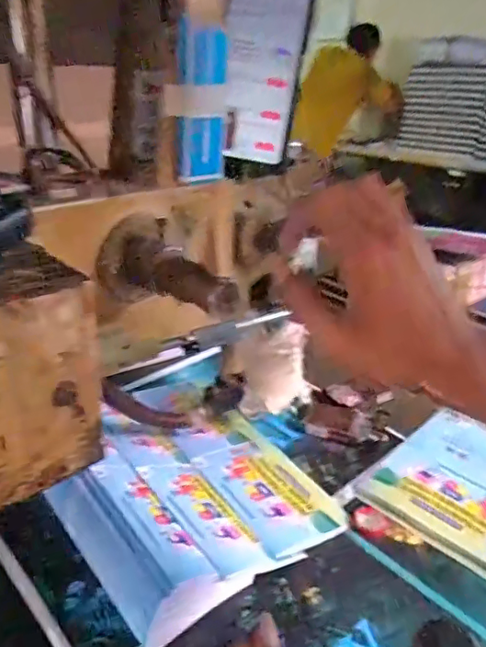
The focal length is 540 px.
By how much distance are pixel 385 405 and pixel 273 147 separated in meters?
0.369

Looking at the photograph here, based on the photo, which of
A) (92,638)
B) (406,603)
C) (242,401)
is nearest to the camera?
(92,638)

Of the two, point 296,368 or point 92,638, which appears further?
point 296,368

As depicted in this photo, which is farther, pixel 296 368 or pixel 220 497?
pixel 296 368

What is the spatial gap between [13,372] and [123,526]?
228 millimetres

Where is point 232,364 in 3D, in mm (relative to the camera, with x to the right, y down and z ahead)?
(-12, 48, 635)

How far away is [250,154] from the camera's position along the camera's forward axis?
1.656 ft

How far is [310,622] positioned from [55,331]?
0.331 meters

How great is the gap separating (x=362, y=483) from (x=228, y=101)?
1.376 feet

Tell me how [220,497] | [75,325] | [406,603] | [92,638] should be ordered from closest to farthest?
[75,325] < [92,638] < [406,603] < [220,497]

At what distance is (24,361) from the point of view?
287 millimetres

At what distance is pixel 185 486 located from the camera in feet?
1.790

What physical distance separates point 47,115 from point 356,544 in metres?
0.464

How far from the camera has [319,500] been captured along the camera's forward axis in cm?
57.0

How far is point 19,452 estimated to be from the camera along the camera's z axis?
306mm

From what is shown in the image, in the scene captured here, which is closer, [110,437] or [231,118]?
[231,118]

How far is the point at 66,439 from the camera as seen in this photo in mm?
324

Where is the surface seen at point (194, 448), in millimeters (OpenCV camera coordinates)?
(-56, 142, 616)

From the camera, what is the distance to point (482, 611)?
477mm

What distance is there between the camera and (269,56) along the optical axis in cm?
48.8

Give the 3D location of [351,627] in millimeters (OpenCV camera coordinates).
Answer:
(90, 252, 454)

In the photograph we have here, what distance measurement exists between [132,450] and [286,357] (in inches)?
8.14

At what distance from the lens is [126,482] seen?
512 millimetres
